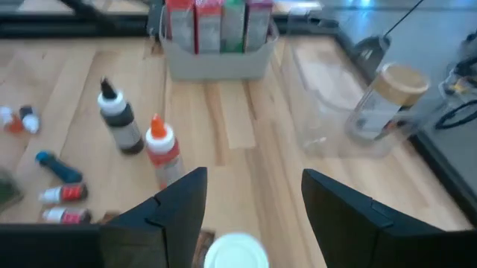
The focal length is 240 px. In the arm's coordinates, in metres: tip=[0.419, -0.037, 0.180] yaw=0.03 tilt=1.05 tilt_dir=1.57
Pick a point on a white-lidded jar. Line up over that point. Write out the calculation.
White-lidded jar: at (236, 251)
Where the gripper would land: (243, 236)
Error right in the image: about -0.005 m
Error up in the image: about -0.011 m
Image right, in the arm's axes = (cos(yaw), sin(yaw)) = (cos(0.03), sin(0.03)) = (1.000, 0.030)
Image up, in the arm's axes = (-sin(yaw), cos(yaw)) = (-0.030, 1.000)
Move = error right * image right + error up * image up = -0.005 * (1.000, 0.030) + (-0.011) * (-0.030, 1.000) = (-0.005, -0.011) m
Goal = tip + move = (0.419, -0.037) + (-0.005, -0.011) = (0.414, -0.048) m
Length of the move = sqrt((-0.005)^2 + (-0.011)^2) = 0.012 m
Lined up to begin with (within 0.02 m)? 0.012 < 0.02, so yes
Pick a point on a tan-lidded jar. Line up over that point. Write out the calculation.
Tan-lidded jar: at (384, 100)
Where the gripper would land: (243, 236)
Error right in the image: about 0.184 m
Error up in the image: about 0.176 m
Image right, in the arm's axes = (cos(yaw), sin(yaw)) = (cos(0.03), sin(0.03)) = (1.000, 0.030)
Image up, in the arm's axes = (-sin(yaw), cos(yaw)) = (-0.030, 1.000)
Move = error right * image right + error up * image up = 0.184 * (1.000, 0.030) + 0.176 * (-0.030, 1.000) = (0.179, 0.182) m
Goal = tip + move = (0.419, -0.037) + (0.179, 0.182) = (0.598, 0.145) m
Length of the move = sqrt(0.179^2 + 0.182^2) = 0.255 m
Lined up to begin with (within 0.02 m)? 0.255 >= 0.02, so no
